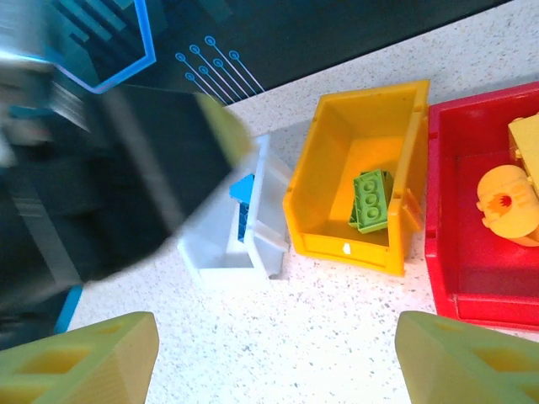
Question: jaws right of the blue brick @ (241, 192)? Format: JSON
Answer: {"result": true}

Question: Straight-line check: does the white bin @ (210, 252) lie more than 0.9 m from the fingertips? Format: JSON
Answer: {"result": false}

